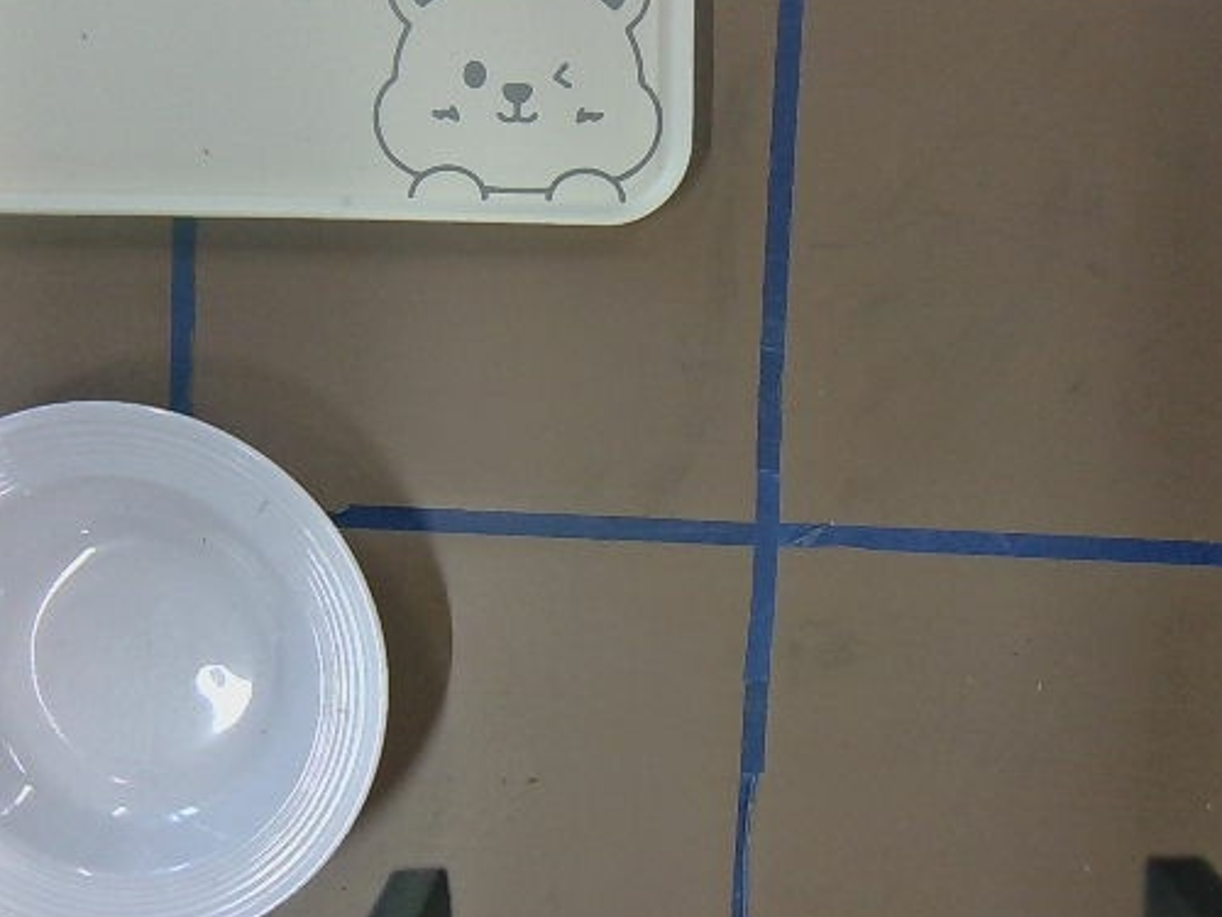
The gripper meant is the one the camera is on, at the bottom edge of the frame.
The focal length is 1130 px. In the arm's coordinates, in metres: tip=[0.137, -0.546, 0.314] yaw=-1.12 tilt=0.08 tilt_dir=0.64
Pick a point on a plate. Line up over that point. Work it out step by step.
Plate: at (155, 656)
Going straight down, the gripper lands at: (749, 605)
Error right in the image ≈ -0.251 m
Error up in the image ≈ -0.018 m
Image right, in the arm's axes = (cos(yaw), sin(yaw)) = (cos(-1.12), sin(-1.12)) = (0.436, -0.900)
Image up, in the arm's axes = (-sin(yaw), cos(yaw)) = (0.900, 0.436)
Move = error right × image right + error up × image up = -0.251 × (0.436, -0.900) + (-0.018) × (0.900, 0.436) = (-0.126, 0.218) m
New position = tip + move = (0.137, -0.546) + (-0.126, 0.218) = (0.011, -0.328) m
Length of the move = √((-0.126)² + 0.218²) = 0.252 m
Lined up already (within 0.02 m)? 0.252 ≥ 0.02, so no
